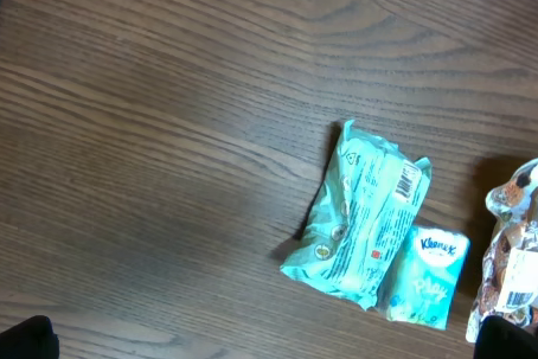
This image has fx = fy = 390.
1. Give the horizontal offset in the image from the fingertips to the teal packet at (370, 197). (Unit: mm) Number only. Use signs: + is left.
-88
2. Would moving the gripper 100 mm in its pointing direction leave it still before the teal packet at (370, 197)?
Yes
